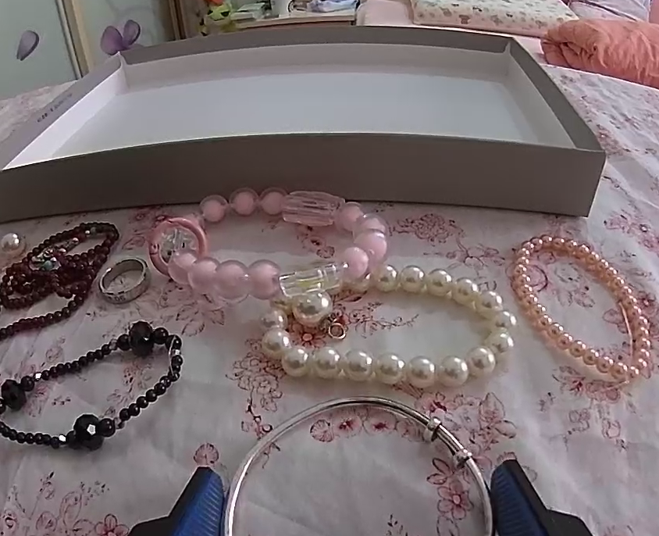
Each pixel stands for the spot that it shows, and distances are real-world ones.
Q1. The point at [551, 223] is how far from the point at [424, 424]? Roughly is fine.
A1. around 12 cm

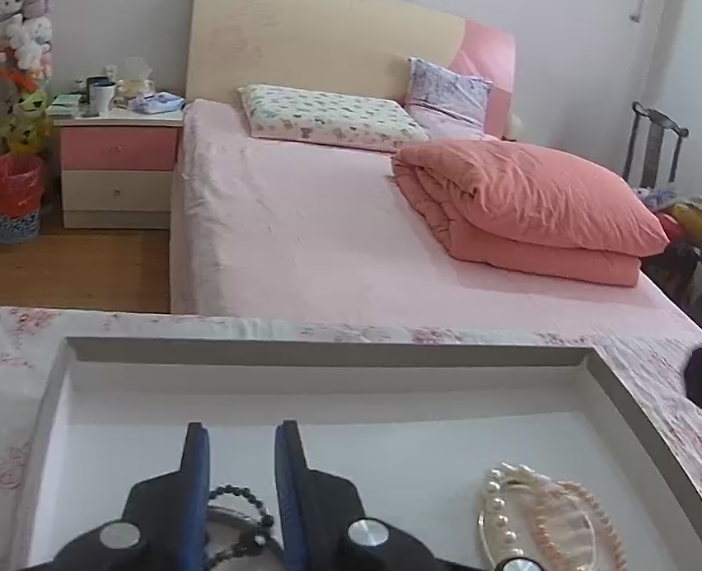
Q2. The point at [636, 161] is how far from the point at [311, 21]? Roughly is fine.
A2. around 179 cm

